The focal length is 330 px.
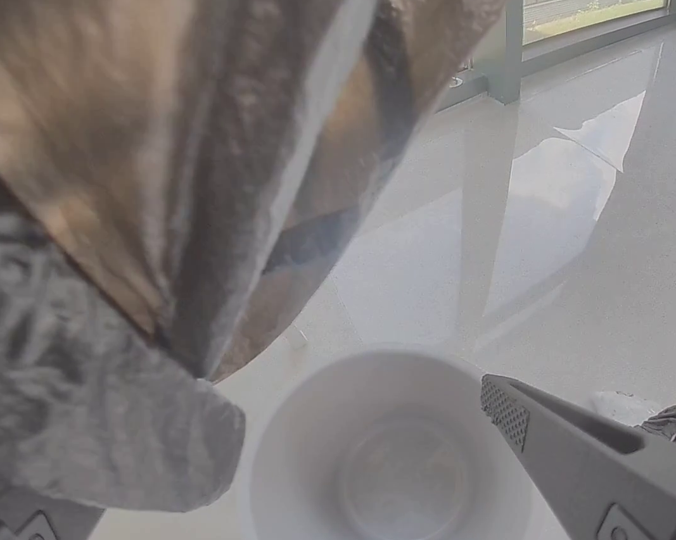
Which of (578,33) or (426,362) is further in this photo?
(578,33)

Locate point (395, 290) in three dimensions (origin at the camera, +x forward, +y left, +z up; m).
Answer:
(0.577, -0.100, -0.037)

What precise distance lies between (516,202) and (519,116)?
33.4cm

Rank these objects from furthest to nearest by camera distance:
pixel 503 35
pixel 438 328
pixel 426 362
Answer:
pixel 503 35 > pixel 438 328 > pixel 426 362

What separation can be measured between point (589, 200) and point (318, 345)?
23.95 inches

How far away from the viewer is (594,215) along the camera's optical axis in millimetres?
548

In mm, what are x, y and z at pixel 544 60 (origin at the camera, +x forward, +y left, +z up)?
(847, -703, 667)

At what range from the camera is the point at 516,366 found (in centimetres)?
45.1

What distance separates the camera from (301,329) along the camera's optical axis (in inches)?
22.69

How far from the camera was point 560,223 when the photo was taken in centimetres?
56.1

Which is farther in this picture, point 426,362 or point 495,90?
point 495,90

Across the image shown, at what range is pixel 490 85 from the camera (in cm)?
81.4

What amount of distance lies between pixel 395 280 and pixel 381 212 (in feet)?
0.576

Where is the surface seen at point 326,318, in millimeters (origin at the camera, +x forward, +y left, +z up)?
(580, 20, -85)

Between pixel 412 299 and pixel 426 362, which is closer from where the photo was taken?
pixel 426 362

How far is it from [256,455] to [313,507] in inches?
5.98

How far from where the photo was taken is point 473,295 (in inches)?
21.01

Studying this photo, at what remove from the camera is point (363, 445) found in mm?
443

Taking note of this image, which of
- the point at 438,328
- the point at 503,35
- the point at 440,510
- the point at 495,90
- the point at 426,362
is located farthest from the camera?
the point at 495,90

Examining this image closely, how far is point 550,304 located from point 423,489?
33.8cm

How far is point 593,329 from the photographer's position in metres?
0.443

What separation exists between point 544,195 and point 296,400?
2.054 ft

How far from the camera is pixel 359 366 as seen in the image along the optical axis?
28.4 cm
